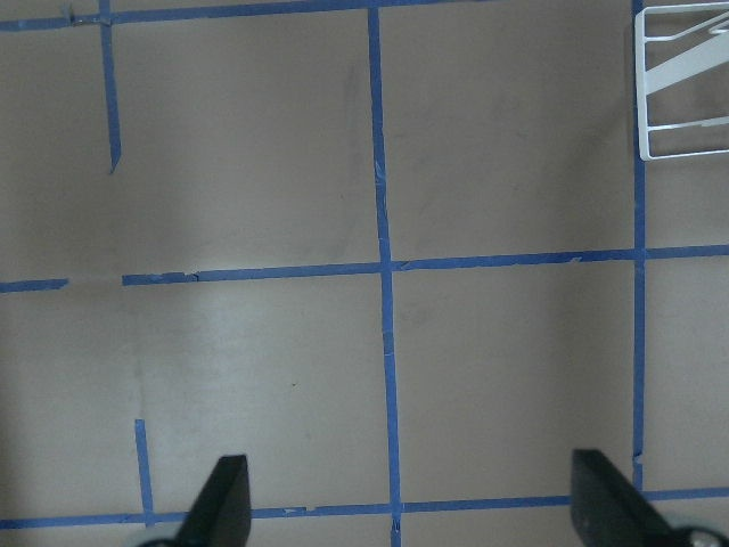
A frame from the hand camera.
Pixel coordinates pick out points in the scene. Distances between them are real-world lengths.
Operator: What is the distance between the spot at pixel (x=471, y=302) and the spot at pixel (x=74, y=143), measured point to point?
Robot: 0.399 m.
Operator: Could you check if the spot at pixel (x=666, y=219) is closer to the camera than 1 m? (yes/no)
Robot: Yes.
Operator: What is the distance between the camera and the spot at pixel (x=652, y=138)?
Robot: 0.483 m.
